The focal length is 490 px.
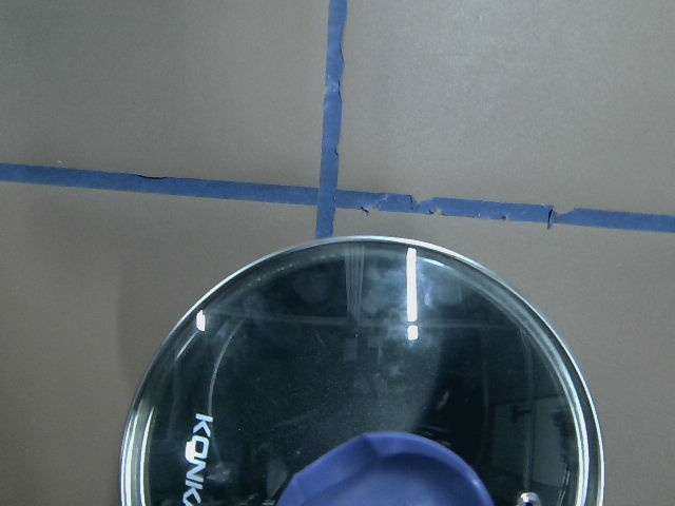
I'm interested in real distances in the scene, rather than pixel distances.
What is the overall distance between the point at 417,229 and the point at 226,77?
135 mm

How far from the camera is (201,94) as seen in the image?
27.1 cm

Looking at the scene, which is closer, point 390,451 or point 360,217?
point 390,451

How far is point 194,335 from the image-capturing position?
218mm

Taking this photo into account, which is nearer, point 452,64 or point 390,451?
point 390,451

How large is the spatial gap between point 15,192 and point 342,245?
0.186 metres

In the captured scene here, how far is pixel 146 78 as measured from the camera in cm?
27.0

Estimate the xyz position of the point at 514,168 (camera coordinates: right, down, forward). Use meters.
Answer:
(0.099, -0.050, 0.277)

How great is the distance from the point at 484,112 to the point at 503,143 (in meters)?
0.021

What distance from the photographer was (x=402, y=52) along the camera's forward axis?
27.6 cm

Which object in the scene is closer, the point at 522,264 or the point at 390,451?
the point at 390,451

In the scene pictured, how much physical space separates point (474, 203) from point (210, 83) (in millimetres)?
161

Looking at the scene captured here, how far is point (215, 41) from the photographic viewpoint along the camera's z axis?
0.272 m

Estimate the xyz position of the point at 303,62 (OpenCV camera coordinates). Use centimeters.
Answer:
(-1.9, -10.8, 27.4)

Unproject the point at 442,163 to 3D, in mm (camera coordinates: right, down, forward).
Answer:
(59, -52, 275)

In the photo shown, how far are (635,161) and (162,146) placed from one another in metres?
0.266

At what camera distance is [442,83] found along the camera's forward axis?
0.907 ft

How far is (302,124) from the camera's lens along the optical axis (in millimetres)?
273

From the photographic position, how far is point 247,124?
27.2 centimetres

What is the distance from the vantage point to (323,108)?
273 mm

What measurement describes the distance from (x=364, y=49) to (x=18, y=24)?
0.628 feet
